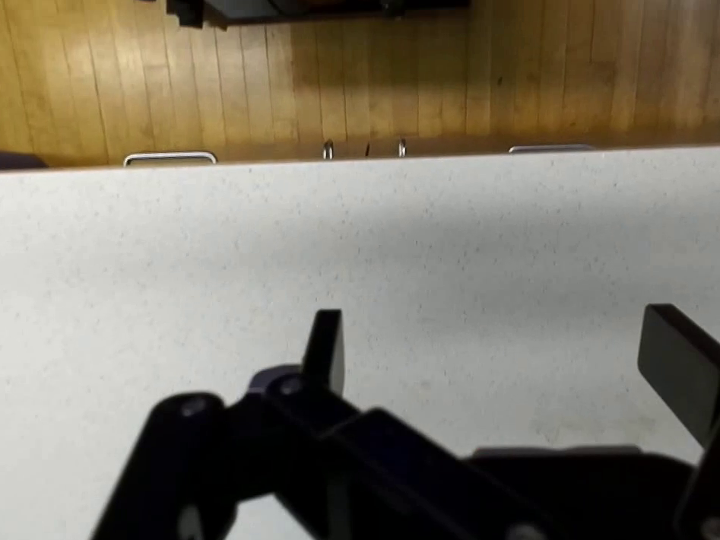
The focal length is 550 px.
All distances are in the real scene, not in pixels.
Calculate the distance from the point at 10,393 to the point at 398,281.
0.418 metres or so.

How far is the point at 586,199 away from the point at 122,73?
About 1.180 metres.

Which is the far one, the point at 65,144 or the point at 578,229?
The point at 65,144 is further.

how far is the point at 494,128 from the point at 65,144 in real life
I'd say 1.036 metres.

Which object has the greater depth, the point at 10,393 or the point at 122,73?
It's the point at 122,73.

